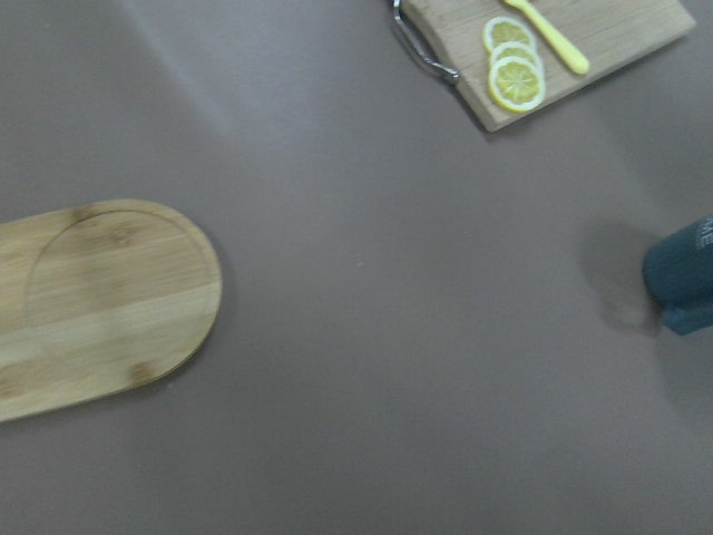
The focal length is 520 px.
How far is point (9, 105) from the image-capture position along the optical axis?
0.398 meters

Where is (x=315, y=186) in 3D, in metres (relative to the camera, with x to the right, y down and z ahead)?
(-0.035, -0.070, 0.435)

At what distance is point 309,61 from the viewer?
0.475 metres

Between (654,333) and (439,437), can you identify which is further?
(654,333)

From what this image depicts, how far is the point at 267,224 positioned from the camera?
415mm

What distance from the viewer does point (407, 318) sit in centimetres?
41.5

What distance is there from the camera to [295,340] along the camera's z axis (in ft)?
1.278

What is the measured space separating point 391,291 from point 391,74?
0.215m

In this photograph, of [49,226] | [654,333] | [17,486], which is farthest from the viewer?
[654,333]

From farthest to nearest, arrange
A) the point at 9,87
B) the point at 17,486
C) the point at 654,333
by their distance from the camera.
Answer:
the point at 654,333, the point at 9,87, the point at 17,486

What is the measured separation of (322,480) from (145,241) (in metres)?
0.213

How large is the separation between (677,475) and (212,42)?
0.541m

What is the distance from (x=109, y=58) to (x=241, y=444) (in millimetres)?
330

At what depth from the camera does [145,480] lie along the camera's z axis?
33.7 centimetres

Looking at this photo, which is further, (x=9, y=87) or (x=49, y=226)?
(x=9, y=87)

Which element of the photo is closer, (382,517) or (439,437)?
(382,517)

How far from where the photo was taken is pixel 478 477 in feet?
1.268

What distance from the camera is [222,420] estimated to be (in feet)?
1.179

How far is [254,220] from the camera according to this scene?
413mm

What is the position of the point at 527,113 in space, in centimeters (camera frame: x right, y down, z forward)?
(16.5, -15.2, 50.2)

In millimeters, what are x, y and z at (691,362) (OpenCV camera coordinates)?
(300, 83, 463)

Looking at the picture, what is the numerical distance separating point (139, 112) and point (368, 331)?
10.10 inches

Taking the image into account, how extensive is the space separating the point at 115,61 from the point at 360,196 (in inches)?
9.16
